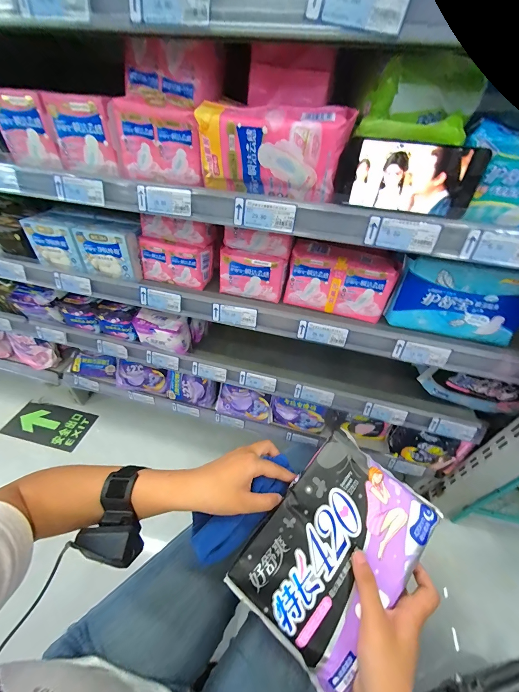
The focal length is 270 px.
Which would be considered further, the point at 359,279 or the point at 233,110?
the point at 359,279

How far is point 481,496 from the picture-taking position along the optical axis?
2.367 ft

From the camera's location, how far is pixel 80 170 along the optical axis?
1.545ft

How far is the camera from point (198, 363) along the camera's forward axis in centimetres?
70.9

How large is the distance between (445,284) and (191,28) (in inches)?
19.31

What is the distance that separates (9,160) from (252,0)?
0.512m

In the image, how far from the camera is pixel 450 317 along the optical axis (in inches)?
19.16

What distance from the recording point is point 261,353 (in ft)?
2.632

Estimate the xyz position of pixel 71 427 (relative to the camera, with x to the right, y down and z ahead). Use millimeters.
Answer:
(-699, 304, 1013)

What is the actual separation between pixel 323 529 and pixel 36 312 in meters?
0.889

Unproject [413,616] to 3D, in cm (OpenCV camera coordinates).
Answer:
(15.2, 26.7, 26.8)

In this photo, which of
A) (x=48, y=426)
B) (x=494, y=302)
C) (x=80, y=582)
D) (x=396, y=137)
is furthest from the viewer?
(x=48, y=426)

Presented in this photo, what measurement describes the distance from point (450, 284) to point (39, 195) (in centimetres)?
74.1

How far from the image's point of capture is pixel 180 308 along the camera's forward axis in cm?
58.7

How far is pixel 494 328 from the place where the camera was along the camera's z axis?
1.572 feet

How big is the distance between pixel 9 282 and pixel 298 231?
33.11 inches

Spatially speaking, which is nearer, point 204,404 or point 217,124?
point 217,124

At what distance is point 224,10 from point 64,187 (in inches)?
14.86

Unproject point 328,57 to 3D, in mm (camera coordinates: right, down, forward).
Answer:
(84, -352, 332)

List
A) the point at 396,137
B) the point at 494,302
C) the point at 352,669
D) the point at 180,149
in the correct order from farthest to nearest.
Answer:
the point at 494,302 → the point at 180,149 → the point at 396,137 → the point at 352,669

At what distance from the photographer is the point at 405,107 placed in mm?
335

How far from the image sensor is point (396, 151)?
1.113 ft
